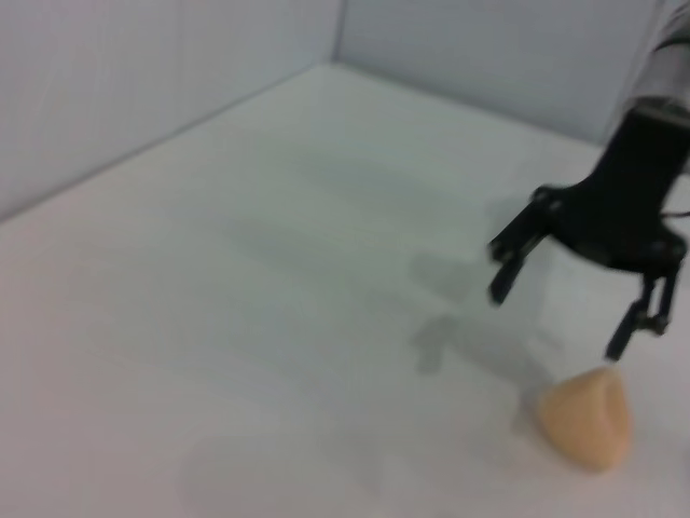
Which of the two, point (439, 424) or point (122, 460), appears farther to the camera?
point (439, 424)

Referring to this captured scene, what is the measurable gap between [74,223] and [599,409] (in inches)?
14.99

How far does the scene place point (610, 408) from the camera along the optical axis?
1.310ft

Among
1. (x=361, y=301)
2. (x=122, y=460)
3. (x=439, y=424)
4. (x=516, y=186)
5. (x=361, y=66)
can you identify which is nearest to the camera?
(x=122, y=460)

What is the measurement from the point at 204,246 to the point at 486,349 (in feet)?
0.73

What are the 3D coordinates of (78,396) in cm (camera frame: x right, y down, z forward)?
(-14.2, 7.4, 36.2)

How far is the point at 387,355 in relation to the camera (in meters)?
0.44

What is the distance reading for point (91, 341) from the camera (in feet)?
1.30

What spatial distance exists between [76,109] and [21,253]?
125 millimetres

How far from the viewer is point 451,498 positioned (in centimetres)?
36.0

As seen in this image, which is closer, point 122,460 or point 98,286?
point 122,460

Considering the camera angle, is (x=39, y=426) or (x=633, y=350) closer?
(x=39, y=426)

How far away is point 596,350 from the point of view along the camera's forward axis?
19.69 inches

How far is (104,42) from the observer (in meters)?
0.51

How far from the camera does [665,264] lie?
0.37 metres

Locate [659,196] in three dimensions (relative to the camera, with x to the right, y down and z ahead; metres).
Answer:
(0.181, -0.037, 0.374)

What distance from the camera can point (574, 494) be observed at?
1.249 ft

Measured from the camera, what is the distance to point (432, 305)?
50.0 centimetres

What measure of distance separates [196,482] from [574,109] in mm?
732

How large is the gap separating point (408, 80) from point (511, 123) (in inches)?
6.39

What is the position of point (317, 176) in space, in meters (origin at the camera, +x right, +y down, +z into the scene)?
(-0.020, -0.083, 0.634)

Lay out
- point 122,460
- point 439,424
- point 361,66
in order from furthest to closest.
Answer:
point 361,66 → point 439,424 → point 122,460

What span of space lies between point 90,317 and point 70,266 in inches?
2.17
